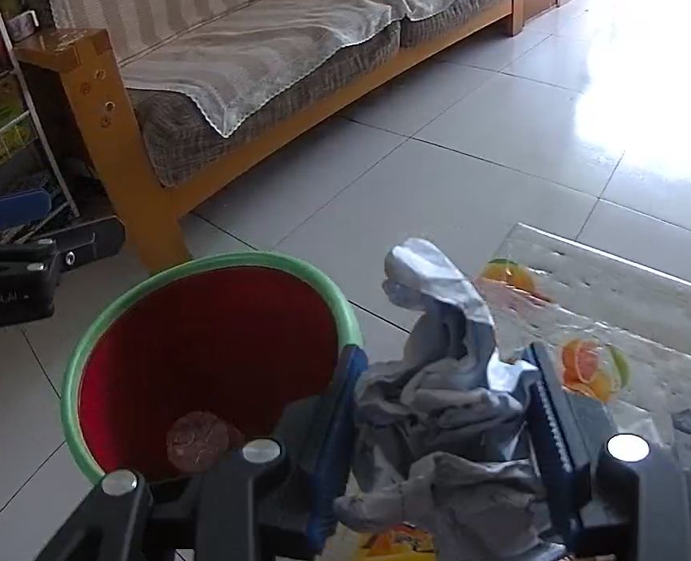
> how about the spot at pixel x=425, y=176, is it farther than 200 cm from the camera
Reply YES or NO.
NO
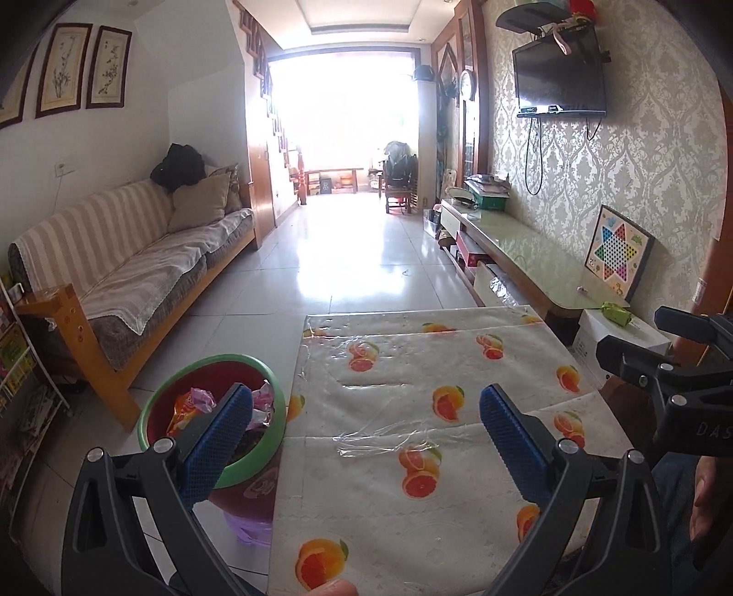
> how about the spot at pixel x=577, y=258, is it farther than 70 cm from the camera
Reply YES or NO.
YES
